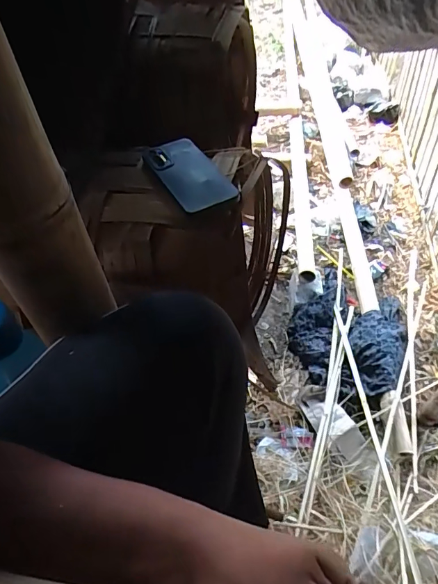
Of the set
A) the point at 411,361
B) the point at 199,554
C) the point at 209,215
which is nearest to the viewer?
the point at 199,554

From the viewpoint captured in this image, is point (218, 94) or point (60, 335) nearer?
point (60, 335)

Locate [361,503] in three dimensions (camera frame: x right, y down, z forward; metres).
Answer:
(0.357, 0.530, 1.055)

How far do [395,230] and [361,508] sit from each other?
1139 mm

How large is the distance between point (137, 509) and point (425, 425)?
3.667 ft

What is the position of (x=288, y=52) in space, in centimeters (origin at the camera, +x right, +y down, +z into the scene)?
(41.3, -143.0, 250.5)

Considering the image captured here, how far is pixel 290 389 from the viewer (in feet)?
4.22

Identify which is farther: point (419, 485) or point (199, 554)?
point (419, 485)

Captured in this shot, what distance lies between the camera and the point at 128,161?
58.7cm

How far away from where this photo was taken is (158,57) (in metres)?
0.71

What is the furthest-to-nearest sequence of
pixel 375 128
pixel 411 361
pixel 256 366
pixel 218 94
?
pixel 375 128
pixel 411 361
pixel 218 94
pixel 256 366

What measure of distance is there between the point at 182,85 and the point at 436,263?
124.7 cm

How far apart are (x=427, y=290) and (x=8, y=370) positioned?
4.839ft

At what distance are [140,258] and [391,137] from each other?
2075 mm

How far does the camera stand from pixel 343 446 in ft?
3.83

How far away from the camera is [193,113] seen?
2.950 feet

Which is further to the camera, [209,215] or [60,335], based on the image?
[209,215]

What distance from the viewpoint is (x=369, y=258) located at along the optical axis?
1.66 m

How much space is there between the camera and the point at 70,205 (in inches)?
13.16

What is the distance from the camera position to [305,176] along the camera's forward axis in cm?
191.6

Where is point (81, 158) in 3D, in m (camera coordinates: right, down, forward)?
(-0.195, -0.190, 0.596)

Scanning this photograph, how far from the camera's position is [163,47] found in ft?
2.23

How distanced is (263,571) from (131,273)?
0.37 metres
